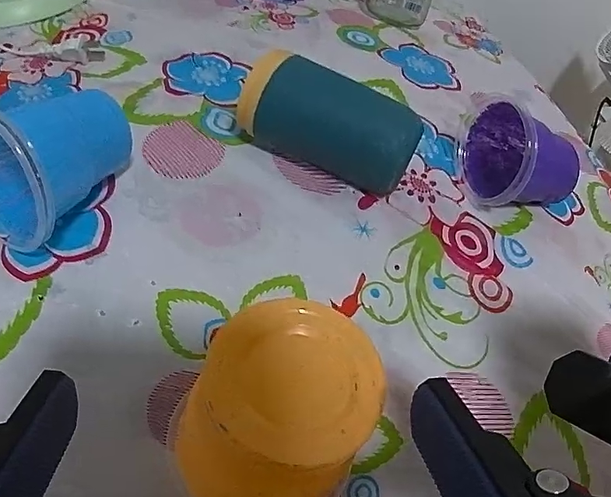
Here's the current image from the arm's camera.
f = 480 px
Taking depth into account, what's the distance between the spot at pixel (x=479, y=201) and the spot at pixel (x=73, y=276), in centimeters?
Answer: approx. 27cm
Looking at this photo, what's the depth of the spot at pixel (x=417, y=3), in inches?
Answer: approx. 19in
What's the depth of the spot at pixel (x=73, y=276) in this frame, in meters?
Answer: approx. 0.22m
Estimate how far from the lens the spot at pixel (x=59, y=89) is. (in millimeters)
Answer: approx. 318mm
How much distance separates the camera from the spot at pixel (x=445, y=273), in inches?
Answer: approx. 11in
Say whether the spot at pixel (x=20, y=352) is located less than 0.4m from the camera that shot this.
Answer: yes
